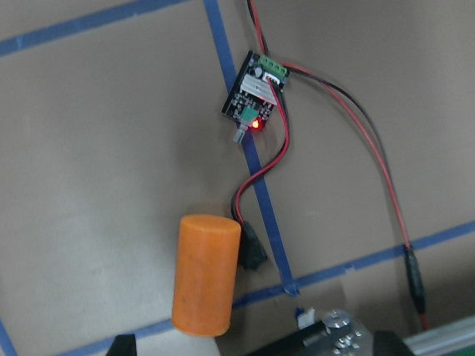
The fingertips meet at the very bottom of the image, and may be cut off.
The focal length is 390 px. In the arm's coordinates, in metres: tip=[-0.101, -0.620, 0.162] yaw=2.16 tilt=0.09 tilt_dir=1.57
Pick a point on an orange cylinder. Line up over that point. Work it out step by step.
Orange cylinder: at (209, 238)
Going straight down, the gripper lands at: (227, 255)
Gap right in the picture ≈ -0.013 m
Gap up in the picture ≈ 0.013 m
Picture right, in the arm's axes = (cos(yaw), sin(yaw)) = (cos(2.16), sin(2.16)) = (-0.556, 0.831)
Picture up, in the arm's axes = (-sin(yaw), cos(yaw)) = (-0.831, -0.556)
Move = gap right · picture right + gap up · picture up = -0.013 · (-0.556, 0.831) + 0.013 · (-0.831, -0.556) = (-0.004, -0.018) m
Target = tip + move = (-0.101, -0.620) + (-0.004, -0.018) = (-0.105, -0.638) m
Length of the move = √((-0.004)² + (-0.018)²) = 0.018 m
Lined up before the move (within 0.02 m)? 0.018 < 0.02, so yes
